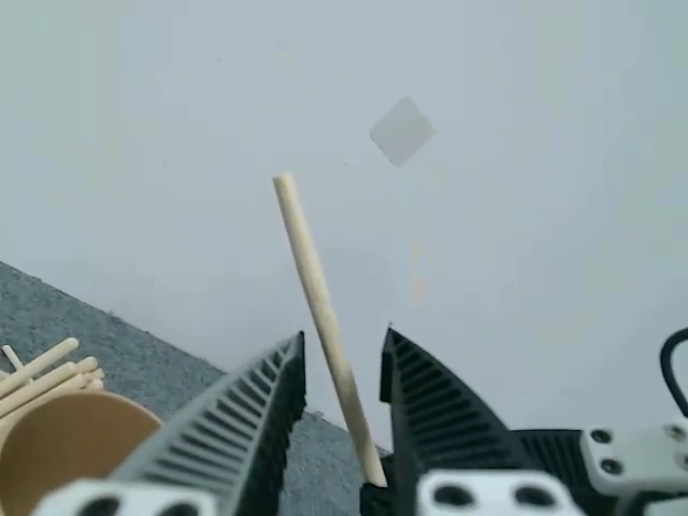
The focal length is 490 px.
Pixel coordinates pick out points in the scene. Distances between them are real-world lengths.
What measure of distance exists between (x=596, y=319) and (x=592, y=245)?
0.08 m

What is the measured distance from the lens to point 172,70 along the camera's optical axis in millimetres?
423

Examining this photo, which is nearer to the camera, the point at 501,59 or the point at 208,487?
the point at 208,487

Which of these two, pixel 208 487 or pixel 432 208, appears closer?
pixel 208 487

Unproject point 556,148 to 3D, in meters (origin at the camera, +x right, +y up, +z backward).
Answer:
(0.204, 0.095, -0.450)

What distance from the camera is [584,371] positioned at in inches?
20.96

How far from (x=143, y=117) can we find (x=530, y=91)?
343 mm

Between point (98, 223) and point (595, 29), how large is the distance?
0.48 metres

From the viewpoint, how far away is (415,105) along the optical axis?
0.44 meters

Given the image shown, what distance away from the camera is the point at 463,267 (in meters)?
0.49

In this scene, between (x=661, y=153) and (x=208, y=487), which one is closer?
(x=208, y=487)

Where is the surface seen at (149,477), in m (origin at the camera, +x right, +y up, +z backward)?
(-0.027, -0.034, -0.073)

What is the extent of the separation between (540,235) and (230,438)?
0.46m

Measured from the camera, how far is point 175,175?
1.487 feet

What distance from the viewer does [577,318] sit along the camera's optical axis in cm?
51.1

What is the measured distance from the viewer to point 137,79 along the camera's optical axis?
425 millimetres

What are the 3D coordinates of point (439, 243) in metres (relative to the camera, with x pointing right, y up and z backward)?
(0.103, 0.009, -0.479)

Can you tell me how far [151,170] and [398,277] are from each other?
25.8 centimetres

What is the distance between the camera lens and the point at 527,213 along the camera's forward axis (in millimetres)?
471

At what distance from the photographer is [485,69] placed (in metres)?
0.43

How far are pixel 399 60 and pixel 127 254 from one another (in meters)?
0.31
